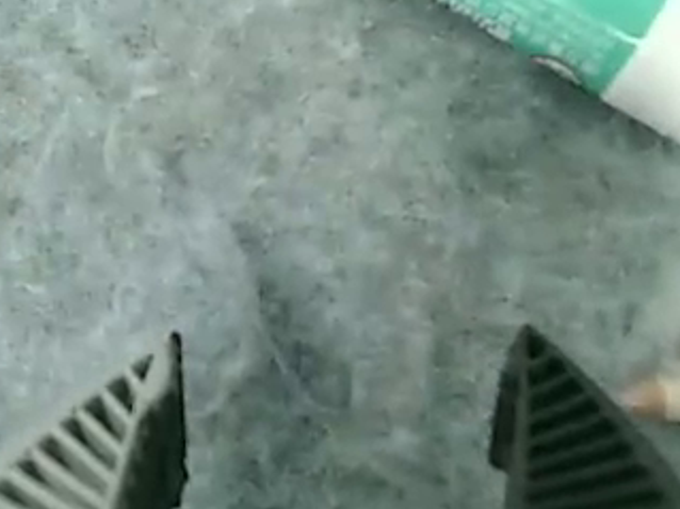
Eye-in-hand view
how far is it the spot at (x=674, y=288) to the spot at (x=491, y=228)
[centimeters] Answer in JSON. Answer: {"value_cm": 2.9}
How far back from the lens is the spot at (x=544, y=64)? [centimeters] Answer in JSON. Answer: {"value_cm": 14.7}
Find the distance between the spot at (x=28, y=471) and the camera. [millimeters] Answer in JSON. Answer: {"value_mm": 101}
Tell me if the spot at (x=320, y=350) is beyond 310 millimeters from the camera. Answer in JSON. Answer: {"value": false}
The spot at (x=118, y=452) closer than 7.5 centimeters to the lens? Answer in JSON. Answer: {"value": false}
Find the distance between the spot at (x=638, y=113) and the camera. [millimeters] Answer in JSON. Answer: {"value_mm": 145}
